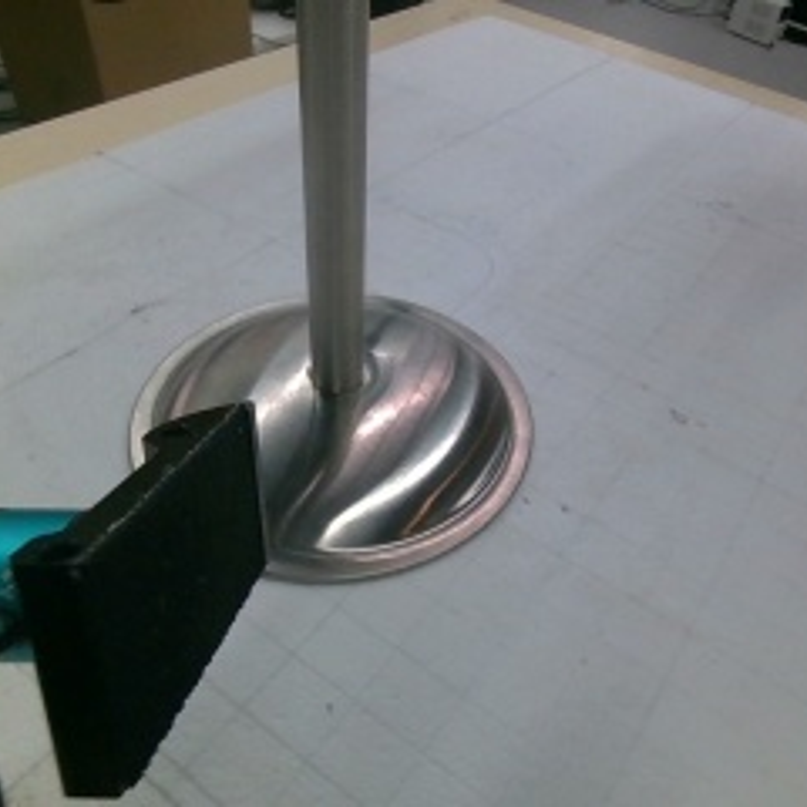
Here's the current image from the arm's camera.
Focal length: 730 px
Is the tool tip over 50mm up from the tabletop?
yes
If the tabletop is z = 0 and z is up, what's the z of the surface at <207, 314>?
0mm
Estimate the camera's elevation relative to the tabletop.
207mm
